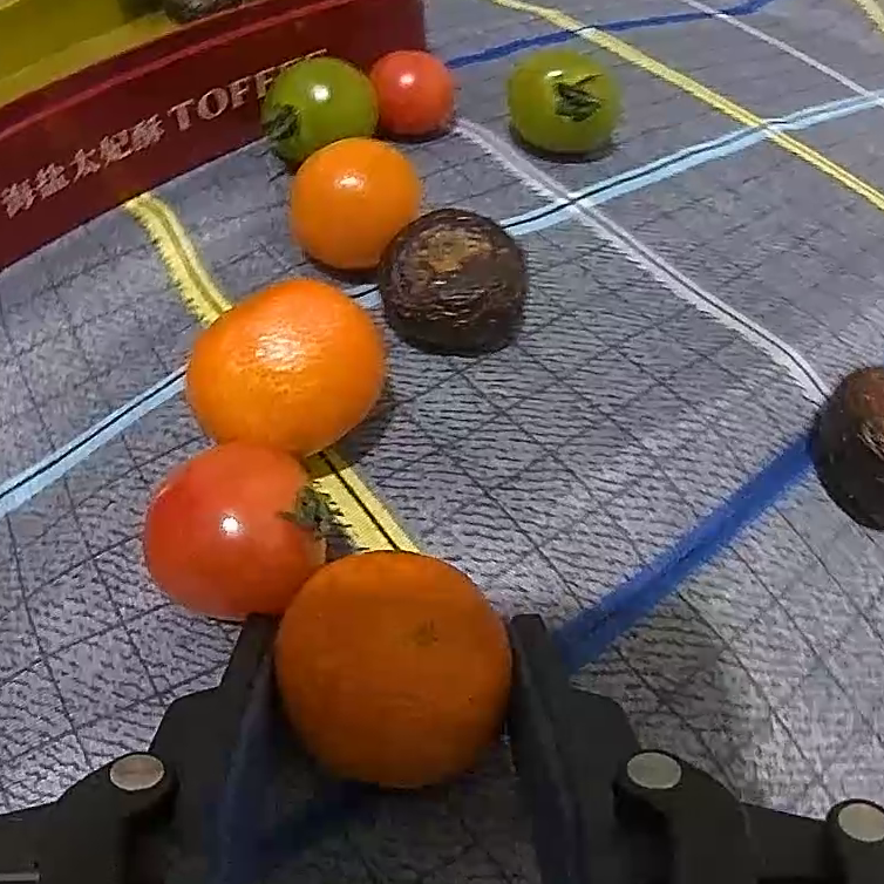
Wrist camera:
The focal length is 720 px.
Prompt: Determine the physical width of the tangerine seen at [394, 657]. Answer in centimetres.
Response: 3.4

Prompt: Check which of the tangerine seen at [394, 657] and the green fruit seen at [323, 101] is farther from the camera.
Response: green fruit

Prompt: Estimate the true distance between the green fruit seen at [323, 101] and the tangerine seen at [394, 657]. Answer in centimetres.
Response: 16.8

